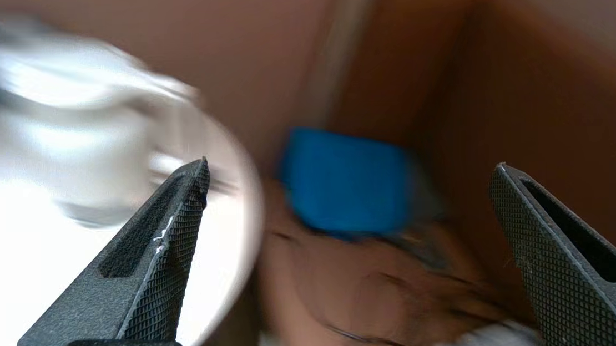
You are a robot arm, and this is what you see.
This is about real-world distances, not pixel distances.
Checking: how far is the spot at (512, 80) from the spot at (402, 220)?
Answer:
In the real scene, the spot at (512, 80) and the spot at (402, 220) are separated by 16.0 in, point to point.
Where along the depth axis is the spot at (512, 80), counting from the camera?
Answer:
Relative to the camera, the spot at (512, 80) sits at a depth of 27.2 in.
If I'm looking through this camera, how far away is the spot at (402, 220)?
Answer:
The camera depth at the spot at (402, 220) is 35.2 in.
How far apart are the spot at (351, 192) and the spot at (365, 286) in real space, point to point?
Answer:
In the real scene, the spot at (351, 192) and the spot at (365, 286) are separated by 8.9 in, point to point.
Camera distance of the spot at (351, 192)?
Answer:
The spot at (351, 192) is at a depth of 34.0 in.
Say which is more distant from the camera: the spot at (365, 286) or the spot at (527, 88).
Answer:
Of the spot at (365, 286) and the spot at (527, 88), the one sitting further away is the spot at (365, 286).
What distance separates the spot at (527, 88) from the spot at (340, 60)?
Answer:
distance from the spot at (527, 88) to the spot at (340, 60) is roughly 15.5 in
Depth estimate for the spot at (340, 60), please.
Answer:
The picture puts the spot at (340, 60) at a depth of 32.3 in.
